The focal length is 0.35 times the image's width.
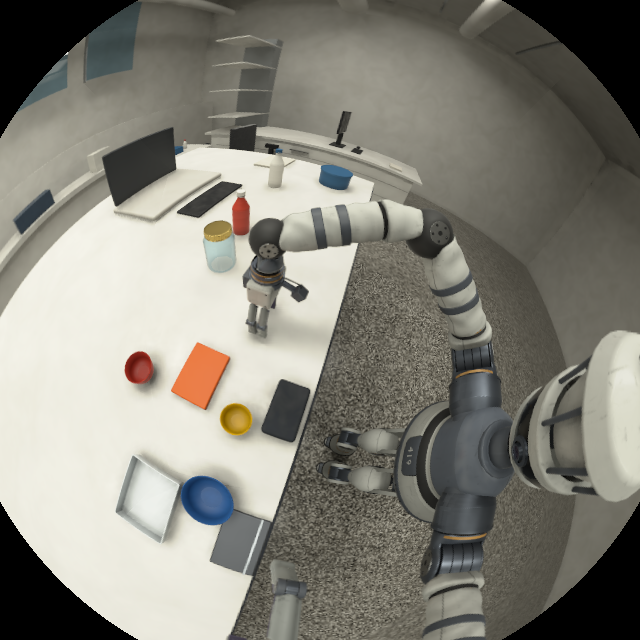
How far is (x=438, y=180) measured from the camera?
360.5 centimetres

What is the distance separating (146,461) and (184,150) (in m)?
3.11

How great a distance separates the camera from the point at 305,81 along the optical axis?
2555 millimetres

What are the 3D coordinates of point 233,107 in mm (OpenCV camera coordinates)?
(-1992, -4894, 3144)

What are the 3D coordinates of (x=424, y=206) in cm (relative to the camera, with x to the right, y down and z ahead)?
(209.7, -227.7, 370.9)

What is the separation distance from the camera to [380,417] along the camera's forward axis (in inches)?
53.19

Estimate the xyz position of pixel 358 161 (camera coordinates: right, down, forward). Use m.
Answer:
(0.453, -1.864, 2.121)

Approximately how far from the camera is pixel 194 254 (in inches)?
23.83

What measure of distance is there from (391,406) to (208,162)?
2.06 m

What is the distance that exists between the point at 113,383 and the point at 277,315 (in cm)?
46.2

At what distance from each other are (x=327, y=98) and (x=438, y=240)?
495.5 centimetres

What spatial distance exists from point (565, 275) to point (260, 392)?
6223 millimetres

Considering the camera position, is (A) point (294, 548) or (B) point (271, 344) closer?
(B) point (271, 344)

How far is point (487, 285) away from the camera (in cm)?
267.9

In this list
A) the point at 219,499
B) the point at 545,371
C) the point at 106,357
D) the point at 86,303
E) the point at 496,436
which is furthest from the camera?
the point at 545,371

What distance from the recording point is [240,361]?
1.530ft

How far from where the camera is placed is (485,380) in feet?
1.06

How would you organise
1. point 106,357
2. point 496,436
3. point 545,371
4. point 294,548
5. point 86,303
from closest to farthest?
point 496,436, point 106,357, point 86,303, point 294,548, point 545,371

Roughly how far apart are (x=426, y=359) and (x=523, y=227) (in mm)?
5124

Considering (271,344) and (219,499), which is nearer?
(219,499)

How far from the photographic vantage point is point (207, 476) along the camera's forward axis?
28.6cm

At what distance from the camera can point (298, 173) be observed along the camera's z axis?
1.10 meters

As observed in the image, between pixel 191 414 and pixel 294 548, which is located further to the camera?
pixel 294 548
